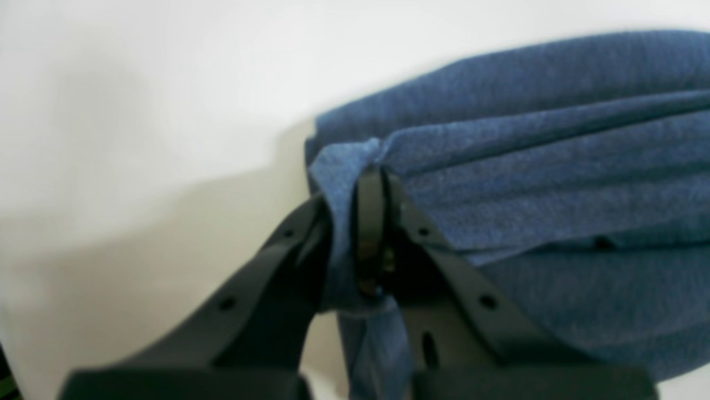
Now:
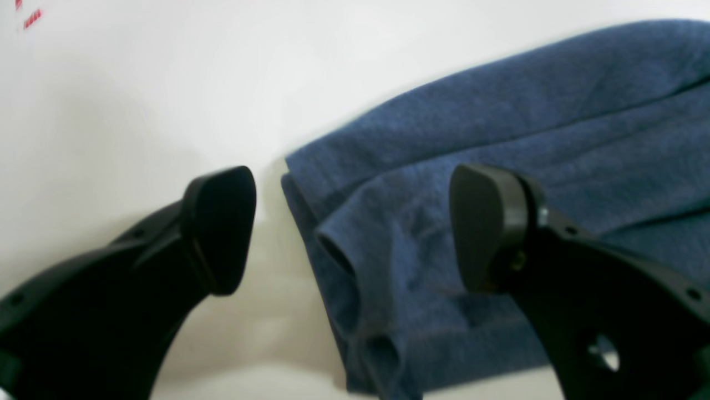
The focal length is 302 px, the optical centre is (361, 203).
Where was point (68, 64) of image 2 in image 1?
[114, 32]
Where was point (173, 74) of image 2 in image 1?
[233, 59]
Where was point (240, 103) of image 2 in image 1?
[305, 101]
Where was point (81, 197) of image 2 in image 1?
[108, 184]
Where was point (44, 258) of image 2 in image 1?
[56, 246]
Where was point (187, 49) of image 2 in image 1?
[254, 32]
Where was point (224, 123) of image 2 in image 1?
[284, 121]
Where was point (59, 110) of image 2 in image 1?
[97, 83]
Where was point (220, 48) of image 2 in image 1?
[292, 35]
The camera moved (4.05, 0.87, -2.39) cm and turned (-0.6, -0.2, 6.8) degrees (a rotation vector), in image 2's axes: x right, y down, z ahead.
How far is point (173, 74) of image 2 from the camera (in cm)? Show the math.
Same point in image 1: (233, 59)
Lens distortion: small
With the camera's turn undone = (233, 59) rotated by (0.6, 0.2, -6.8) degrees = (217, 72)
Parallax in x = 217 − 173 = 44 px
Pixels from centre = 217 − 361 = -144 px
Depth = (focal length × move right − pixels from centre × move ahead) / parallax = (302 × 4.05 − (-144) × (-2.39)) / 44 = (1223.1 − 344.16) / 44 = 878.94 / 44 = 20.0 cm
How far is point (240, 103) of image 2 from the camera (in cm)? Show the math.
Same point in image 1: (305, 101)
Lens distortion: small
With the camera's turn undone = (305, 101) rotated by (0.6, 0.2, -6.8) degrees = (294, 105)
Parallax in x = 294 − 240 = 54 px
Pixels from centre = 294 − 361 = -67 px
Depth = (focal length × move right − pixels from centre × move ahead) / parallax = (302 × 4.05 − (-67) × (-2.39)) / 54 = (1223.1 − 160.13) / 54 = 1062.97 / 54 = 19.7 cm
